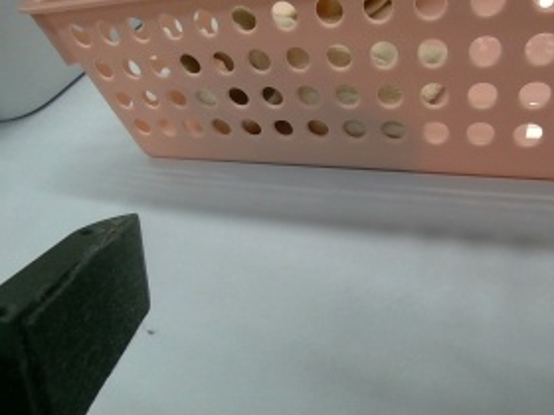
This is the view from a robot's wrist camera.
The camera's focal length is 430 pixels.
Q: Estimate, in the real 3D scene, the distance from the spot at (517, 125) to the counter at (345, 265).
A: approximately 0.074 m
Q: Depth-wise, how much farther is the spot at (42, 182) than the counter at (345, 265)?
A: approximately 0.094 m
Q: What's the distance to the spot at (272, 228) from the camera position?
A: approximately 0.172 m
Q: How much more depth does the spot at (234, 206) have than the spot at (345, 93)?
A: approximately 0.036 m
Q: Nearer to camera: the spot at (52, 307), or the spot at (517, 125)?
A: the spot at (52, 307)
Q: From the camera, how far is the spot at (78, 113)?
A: approximately 0.290 m
